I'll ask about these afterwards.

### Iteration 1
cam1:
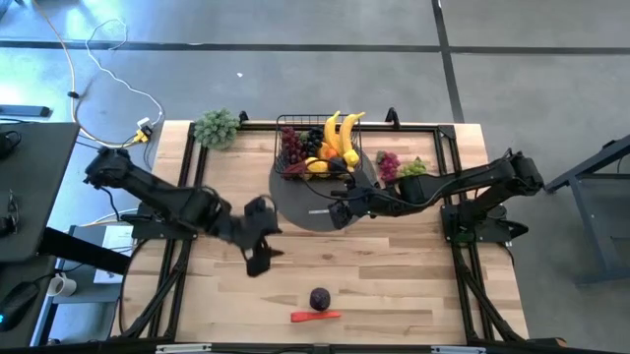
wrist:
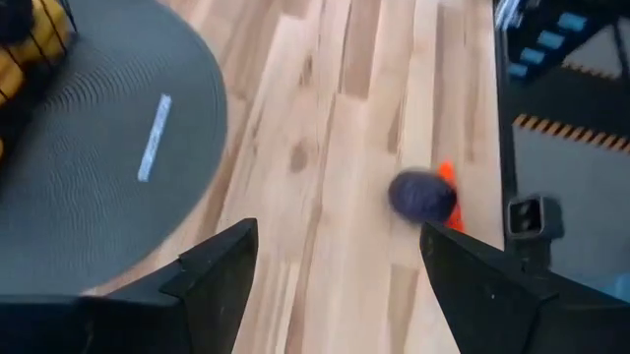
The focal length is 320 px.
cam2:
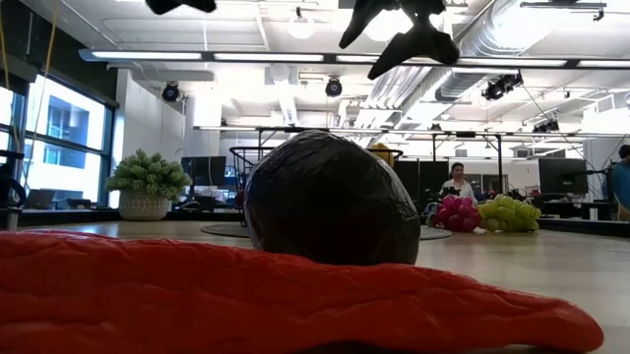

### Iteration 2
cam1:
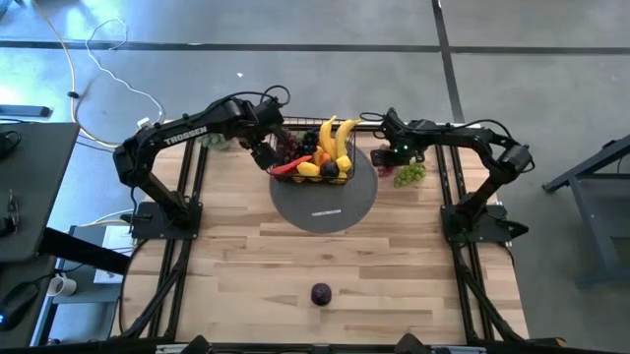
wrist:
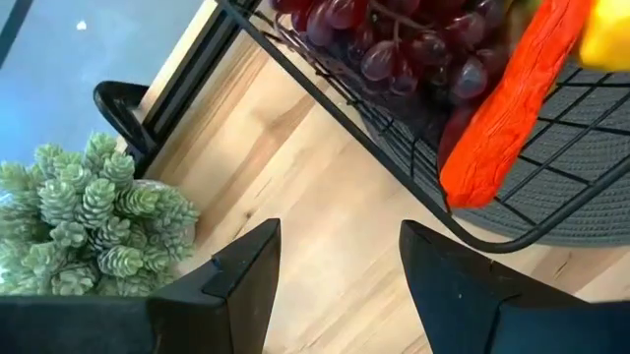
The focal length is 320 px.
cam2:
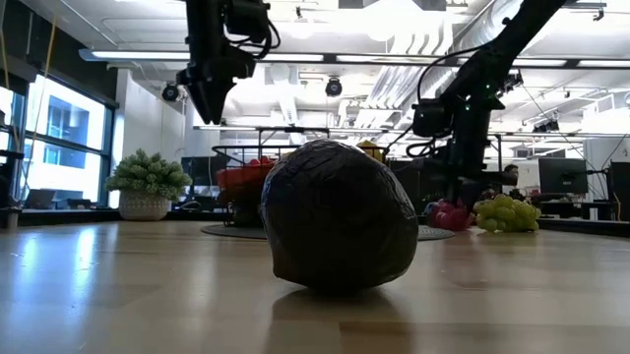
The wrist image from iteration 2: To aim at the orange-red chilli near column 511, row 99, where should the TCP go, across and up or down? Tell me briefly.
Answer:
The offset is 8.9cm right and 3.9cm up.
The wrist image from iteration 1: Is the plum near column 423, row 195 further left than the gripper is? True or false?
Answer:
false
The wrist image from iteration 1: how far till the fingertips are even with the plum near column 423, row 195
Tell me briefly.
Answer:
About 18.3cm.
